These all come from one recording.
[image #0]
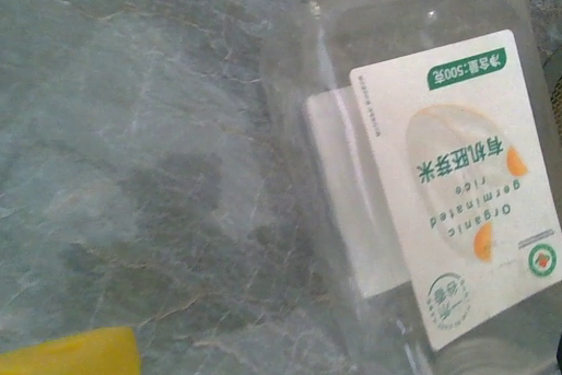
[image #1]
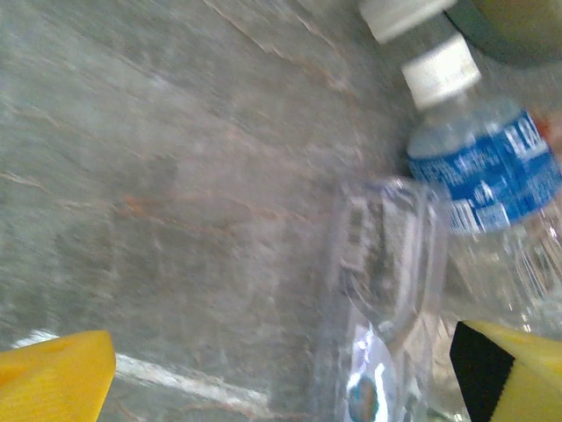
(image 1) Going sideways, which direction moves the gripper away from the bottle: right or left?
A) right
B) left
B)
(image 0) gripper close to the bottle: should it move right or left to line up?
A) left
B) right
B)
